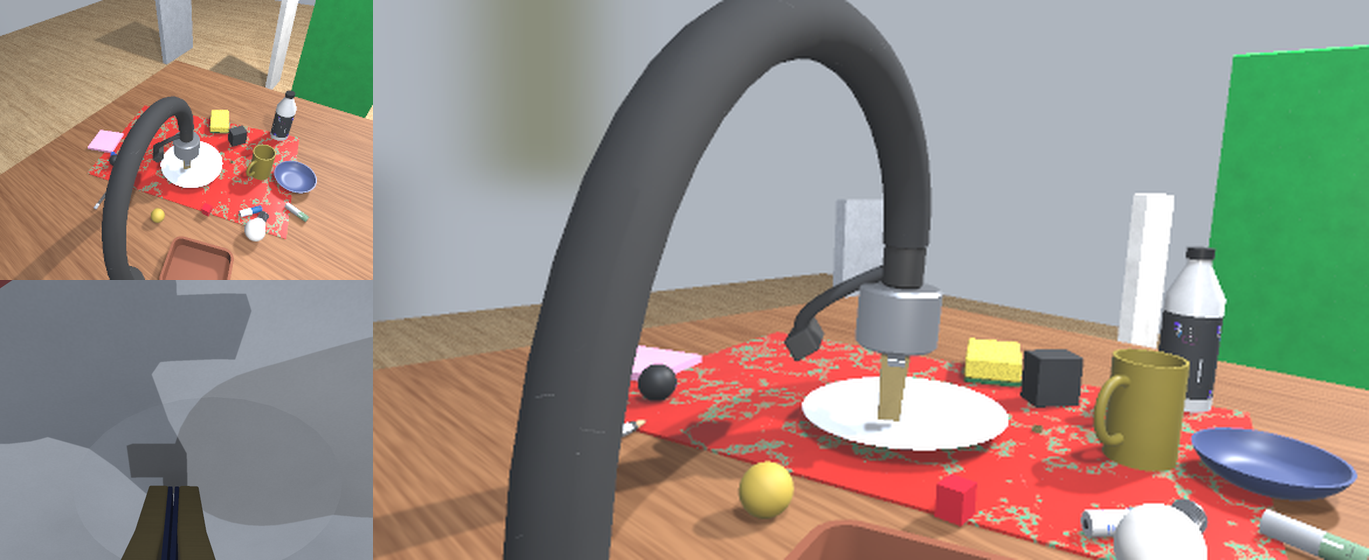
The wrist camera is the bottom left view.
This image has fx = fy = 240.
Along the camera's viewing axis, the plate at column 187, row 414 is 0.08 meters out.
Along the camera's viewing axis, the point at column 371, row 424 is 0.08 meters out.
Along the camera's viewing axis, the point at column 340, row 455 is 0.09 meters out.
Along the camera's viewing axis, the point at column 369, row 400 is 0.07 meters out.
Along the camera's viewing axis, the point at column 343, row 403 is 0.08 meters out.
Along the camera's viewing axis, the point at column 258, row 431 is 0.09 meters out.
